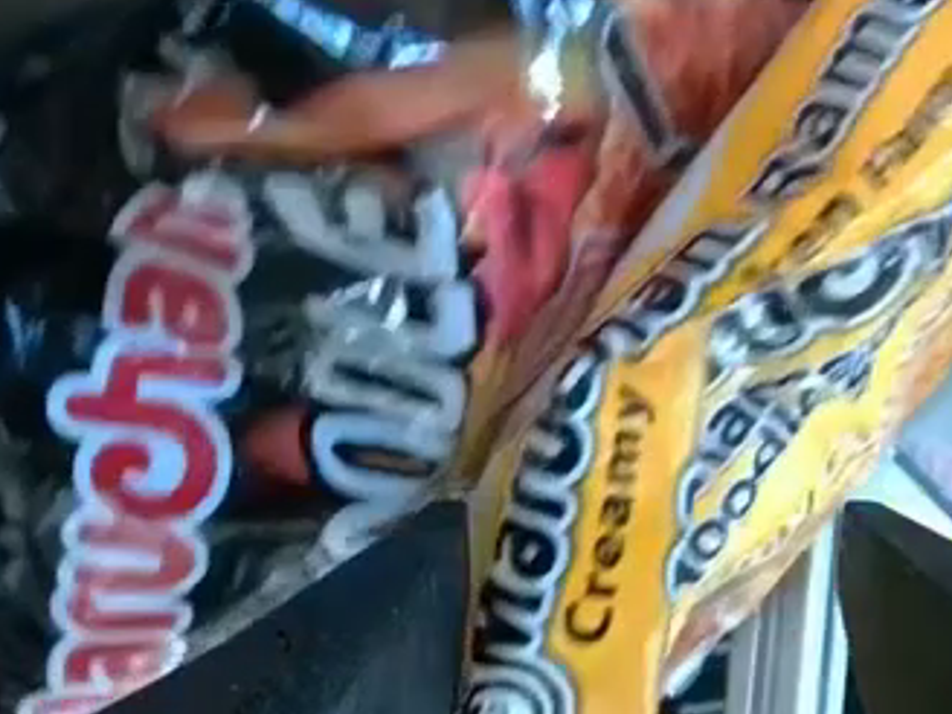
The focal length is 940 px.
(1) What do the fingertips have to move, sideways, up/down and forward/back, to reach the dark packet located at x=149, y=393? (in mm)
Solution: left: 52, then up: 21, then back: 8
